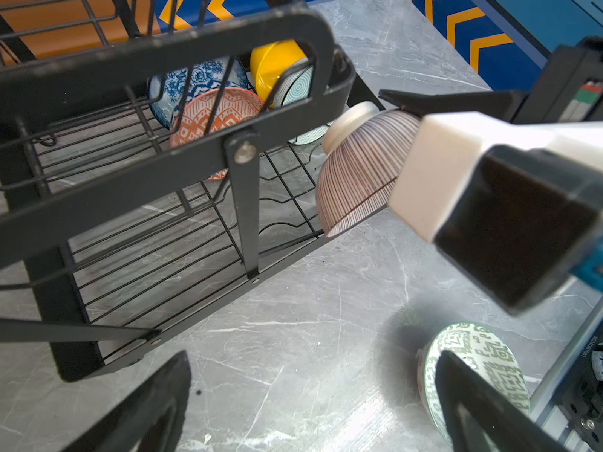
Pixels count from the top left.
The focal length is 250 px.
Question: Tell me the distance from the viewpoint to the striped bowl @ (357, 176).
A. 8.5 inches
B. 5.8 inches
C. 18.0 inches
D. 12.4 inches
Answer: B

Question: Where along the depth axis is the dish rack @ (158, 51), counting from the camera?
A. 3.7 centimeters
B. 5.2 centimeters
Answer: B

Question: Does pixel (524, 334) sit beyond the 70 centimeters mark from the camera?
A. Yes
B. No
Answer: B

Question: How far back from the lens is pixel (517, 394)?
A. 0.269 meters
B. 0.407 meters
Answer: A

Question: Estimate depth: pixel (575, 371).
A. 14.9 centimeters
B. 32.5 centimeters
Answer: B

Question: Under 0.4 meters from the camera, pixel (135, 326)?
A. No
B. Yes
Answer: B

